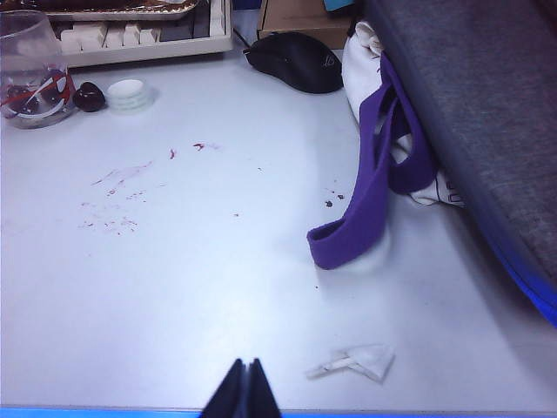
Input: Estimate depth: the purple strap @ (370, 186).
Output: 23.5 centimeters
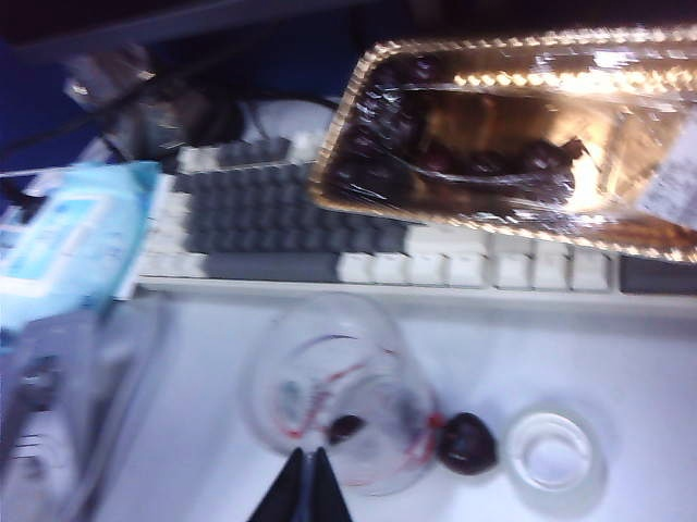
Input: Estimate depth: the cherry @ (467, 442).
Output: 24.8 centimeters
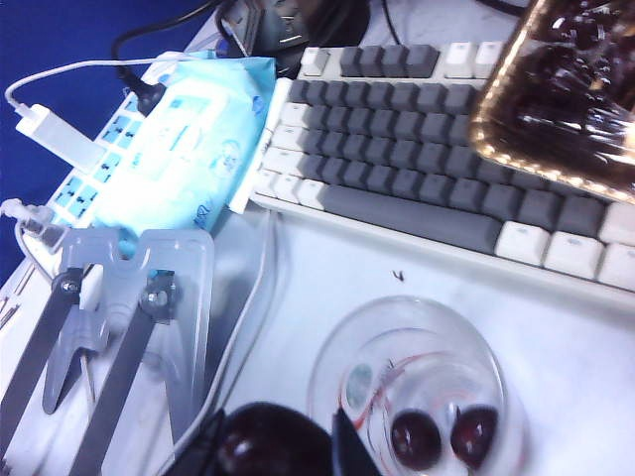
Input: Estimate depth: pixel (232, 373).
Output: 32.5 centimeters
